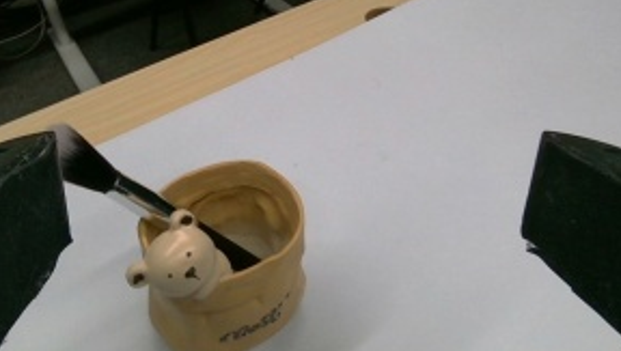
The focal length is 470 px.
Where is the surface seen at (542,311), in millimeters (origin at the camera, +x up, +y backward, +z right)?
(-74, -273, 125)

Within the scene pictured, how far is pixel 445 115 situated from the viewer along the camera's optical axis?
1.245ft

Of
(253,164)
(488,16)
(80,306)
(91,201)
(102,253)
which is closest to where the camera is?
(253,164)

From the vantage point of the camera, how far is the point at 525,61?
0.429 meters

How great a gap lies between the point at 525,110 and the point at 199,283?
0.309 metres

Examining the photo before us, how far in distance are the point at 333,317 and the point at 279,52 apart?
0.290 meters

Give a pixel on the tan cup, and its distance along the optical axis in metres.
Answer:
(231, 276), 0.194 metres

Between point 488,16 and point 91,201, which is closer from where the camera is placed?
point 91,201

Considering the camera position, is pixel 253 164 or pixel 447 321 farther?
pixel 447 321

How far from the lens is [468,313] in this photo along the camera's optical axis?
10.63 inches

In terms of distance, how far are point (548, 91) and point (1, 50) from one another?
5.921 ft

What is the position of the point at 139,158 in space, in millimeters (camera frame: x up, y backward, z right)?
(13, -340, -129)

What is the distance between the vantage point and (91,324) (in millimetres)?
255

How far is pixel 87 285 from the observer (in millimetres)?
270

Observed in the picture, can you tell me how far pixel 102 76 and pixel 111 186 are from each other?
1.452 metres

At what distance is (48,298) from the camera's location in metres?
0.264

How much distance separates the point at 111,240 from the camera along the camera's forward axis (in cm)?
29.1

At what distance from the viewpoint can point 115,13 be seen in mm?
1731
